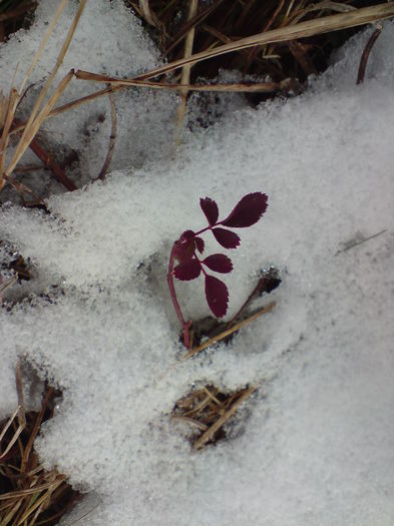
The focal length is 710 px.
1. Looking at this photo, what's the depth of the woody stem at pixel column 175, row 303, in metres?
The woody stem at pixel column 175, row 303 sits about 0.251 m away.
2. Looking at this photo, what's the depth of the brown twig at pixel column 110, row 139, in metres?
The brown twig at pixel column 110, row 139 sits about 0.252 m away.
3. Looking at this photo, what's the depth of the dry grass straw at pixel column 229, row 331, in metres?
The dry grass straw at pixel column 229, row 331 sits about 0.263 m away.
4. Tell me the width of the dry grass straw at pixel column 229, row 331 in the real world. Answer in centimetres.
I'd estimate 0.2 cm.
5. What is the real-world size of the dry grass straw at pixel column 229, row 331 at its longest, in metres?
Around 0.041 m, longest side.
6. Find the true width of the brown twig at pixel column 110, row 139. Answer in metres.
My estimate is 0.002 m.
